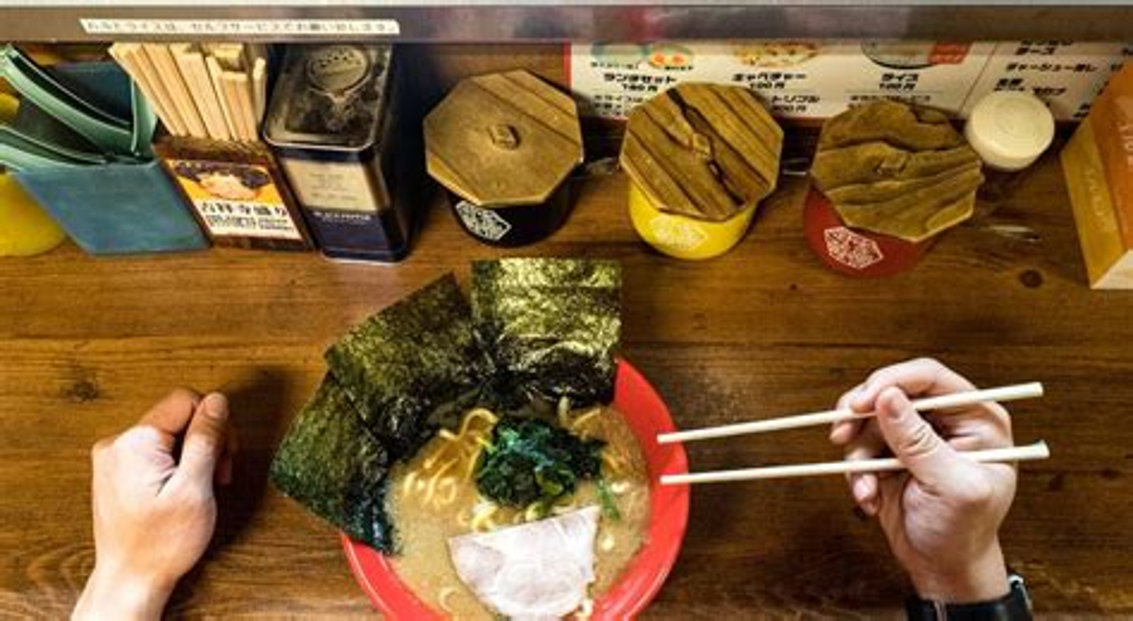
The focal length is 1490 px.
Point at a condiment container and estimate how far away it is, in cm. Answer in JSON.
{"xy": [347, 149], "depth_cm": 91.8}
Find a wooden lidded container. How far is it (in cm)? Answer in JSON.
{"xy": [505, 156], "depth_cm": 99.0}
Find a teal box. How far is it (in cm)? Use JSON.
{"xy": [115, 208], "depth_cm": 100.7}
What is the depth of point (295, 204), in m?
0.993
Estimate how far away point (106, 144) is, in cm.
100.0
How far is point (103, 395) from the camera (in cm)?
102.5
